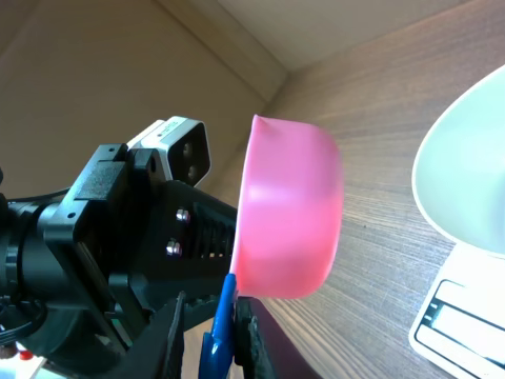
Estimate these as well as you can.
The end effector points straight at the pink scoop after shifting 2.4cm right and 1.6cm up.
